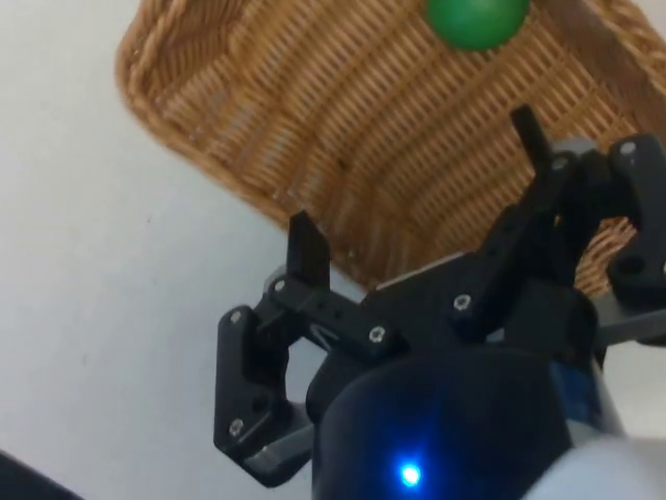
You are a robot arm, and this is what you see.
Farther one, the basket weave at (342,134) or the ball at (476,21)?
=> The basket weave.
Farther one, the surface at (164,67) or the surface at (506,152)?
=> The surface at (506,152).
Farther one, the surface at (142,278) or the surface at (577,103)?
=> The surface at (142,278).
Farther one, the surface at (188,375) or the surface at (55,254)?
=> The surface at (188,375).
depth of the surface at (1,180)
Roughly is fine.
=> 404 mm.
